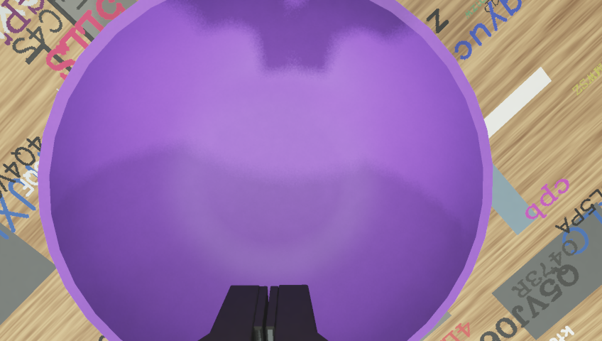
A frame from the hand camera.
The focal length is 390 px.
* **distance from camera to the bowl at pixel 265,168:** 6 inches.
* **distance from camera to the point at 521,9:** 6 inches.
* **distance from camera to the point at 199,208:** 6 inches.
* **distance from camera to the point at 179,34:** 5 inches.
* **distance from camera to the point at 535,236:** 7 inches.
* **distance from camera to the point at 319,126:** 6 inches.
